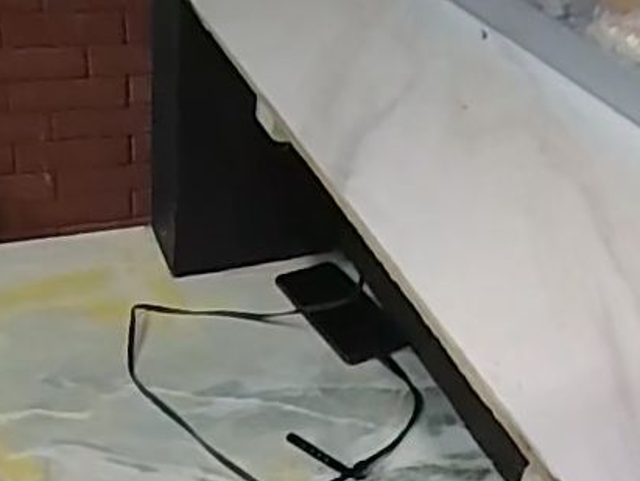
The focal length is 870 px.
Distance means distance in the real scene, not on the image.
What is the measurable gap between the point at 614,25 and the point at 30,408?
568 mm

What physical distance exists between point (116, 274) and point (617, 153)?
567mm

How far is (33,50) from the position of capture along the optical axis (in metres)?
1.65

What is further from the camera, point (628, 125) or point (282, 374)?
point (282, 374)

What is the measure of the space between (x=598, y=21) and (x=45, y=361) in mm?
562

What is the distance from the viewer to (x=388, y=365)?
852mm

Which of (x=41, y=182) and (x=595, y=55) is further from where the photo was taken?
(x=41, y=182)

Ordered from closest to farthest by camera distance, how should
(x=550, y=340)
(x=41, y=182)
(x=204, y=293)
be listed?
1. (x=550, y=340)
2. (x=204, y=293)
3. (x=41, y=182)

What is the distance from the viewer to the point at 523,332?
424 mm

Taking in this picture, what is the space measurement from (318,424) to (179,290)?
0.22 meters

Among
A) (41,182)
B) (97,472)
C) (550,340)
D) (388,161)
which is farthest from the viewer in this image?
(41,182)

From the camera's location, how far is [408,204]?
505 millimetres

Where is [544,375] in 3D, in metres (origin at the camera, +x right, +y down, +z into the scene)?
(0.102, 0.061, 0.393)

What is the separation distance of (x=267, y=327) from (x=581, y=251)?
46.0cm

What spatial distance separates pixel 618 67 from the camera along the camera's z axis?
614 millimetres

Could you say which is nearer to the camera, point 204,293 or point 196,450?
point 196,450

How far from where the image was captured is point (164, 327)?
2.864ft

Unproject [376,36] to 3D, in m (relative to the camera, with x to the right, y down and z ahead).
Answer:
(0.049, -0.180, 0.760)

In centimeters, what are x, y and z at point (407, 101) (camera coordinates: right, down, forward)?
(6.1, -9.7, 60.4)

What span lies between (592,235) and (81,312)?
1.860 ft

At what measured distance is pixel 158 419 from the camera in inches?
30.14

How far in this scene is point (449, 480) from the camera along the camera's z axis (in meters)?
0.73

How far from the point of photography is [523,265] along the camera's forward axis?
470mm
